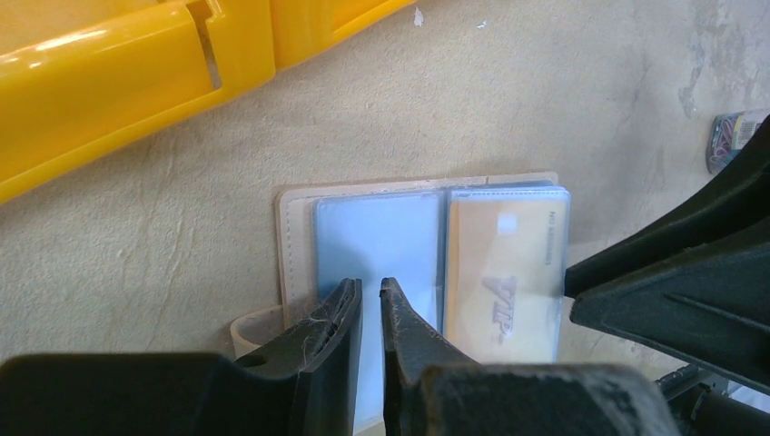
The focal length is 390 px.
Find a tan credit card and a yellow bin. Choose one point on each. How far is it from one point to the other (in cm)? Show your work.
Tan credit card: pixel (506, 232), depth ≈ 17.3 cm
Yellow bin: pixel (137, 63), depth ≈ 7.7 cm
Gap across the image ≈ 10.8 cm
Depth gap = 17.3 − 7.7 = 9.6 cm
Straight-line distance = √(gap across the image² + depth gap²) = √(10.8² + 9.6²) = 14.4 cm
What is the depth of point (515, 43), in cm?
19.2
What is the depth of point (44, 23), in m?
0.097
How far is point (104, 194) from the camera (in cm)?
11.0
